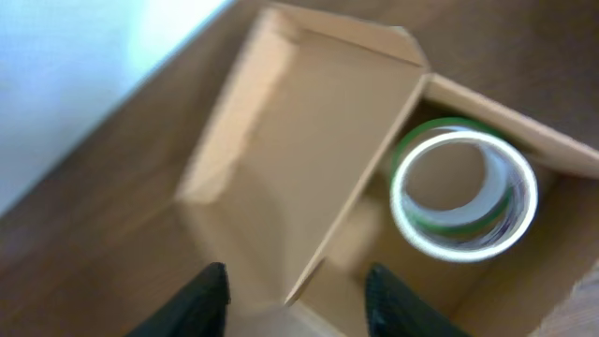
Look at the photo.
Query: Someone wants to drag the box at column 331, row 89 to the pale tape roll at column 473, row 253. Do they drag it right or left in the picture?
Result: Right
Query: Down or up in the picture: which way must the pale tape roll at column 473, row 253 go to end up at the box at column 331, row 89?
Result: Up
